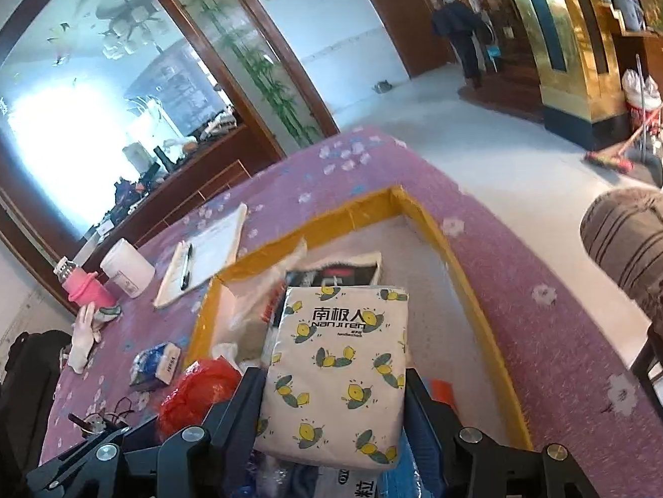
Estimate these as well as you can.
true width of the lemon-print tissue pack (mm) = 50
